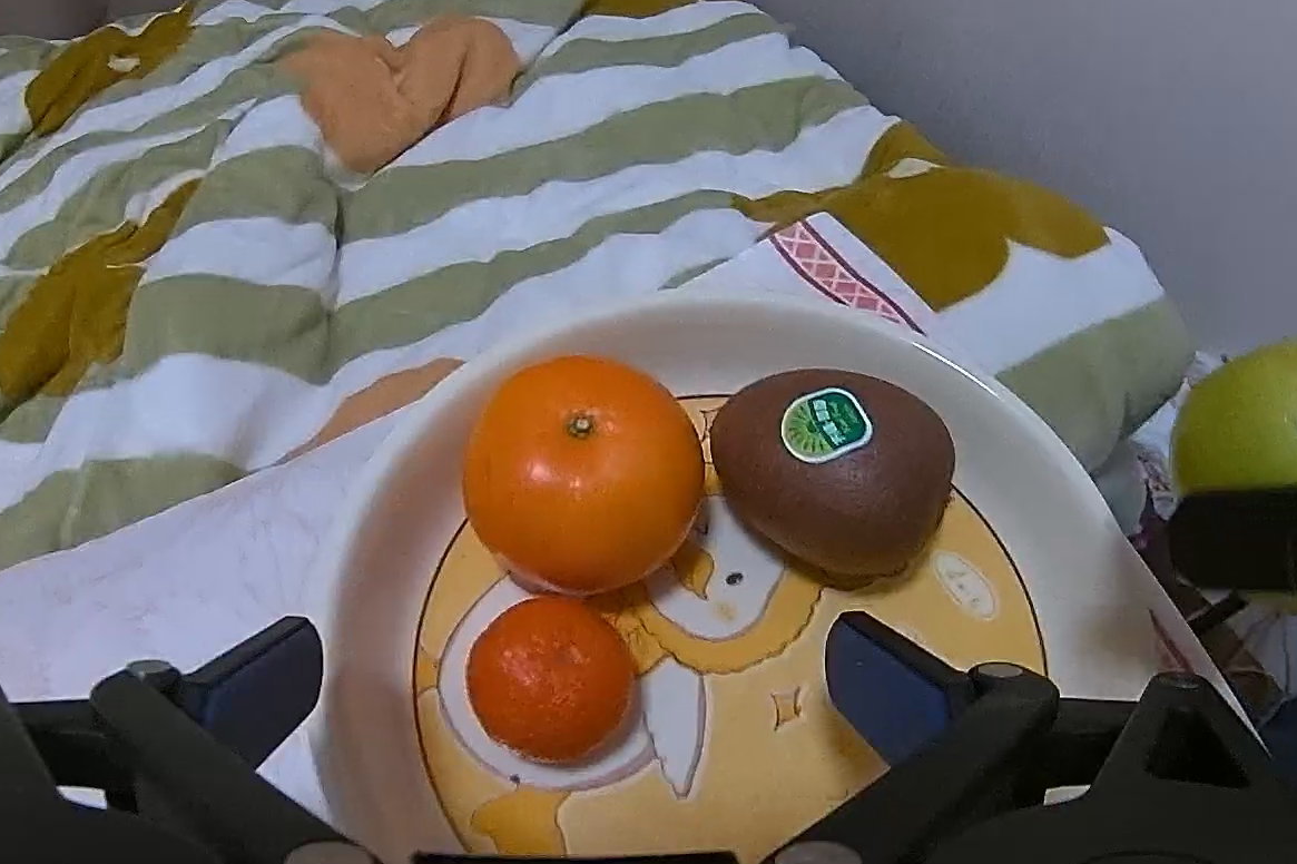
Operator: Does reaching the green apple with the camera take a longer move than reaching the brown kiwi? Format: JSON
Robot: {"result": "no"}
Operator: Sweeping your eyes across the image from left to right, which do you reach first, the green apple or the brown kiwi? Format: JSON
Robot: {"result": "the brown kiwi"}
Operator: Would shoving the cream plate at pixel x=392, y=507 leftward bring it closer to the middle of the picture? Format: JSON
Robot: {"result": "no"}
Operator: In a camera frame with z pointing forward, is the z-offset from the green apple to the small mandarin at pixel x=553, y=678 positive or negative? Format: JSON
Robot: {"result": "positive"}
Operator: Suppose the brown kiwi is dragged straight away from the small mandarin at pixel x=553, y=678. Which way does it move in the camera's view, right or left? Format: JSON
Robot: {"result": "right"}
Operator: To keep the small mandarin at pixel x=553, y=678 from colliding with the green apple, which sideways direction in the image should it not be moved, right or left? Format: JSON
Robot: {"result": "right"}
